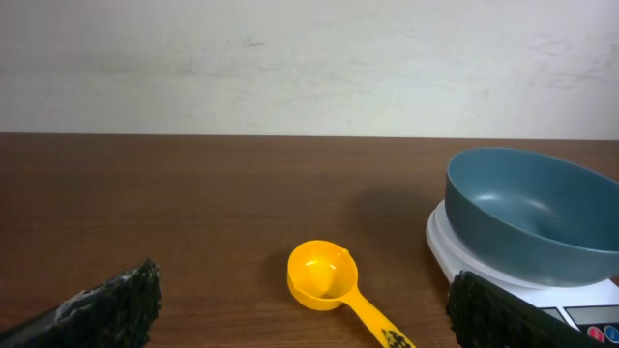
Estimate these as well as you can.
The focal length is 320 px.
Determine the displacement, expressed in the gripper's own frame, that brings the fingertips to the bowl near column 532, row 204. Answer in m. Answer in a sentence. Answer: The gripper should go 0.254 m right, 0.115 m down and 0.234 m forward.
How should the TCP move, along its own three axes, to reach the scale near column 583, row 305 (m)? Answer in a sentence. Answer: Your fingertips get to the scale if you move the hand 0.241 m right, 0.152 m down and 0.125 m forward.
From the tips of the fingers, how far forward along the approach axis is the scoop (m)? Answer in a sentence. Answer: The forward distance from the fingertips along the approach axis to the scoop is 0.163 m.
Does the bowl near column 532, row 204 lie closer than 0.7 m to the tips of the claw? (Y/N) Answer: Y
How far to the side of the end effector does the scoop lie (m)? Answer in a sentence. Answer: In the left-right direction, the scoop is displaced from the claw by 0.014 m right.
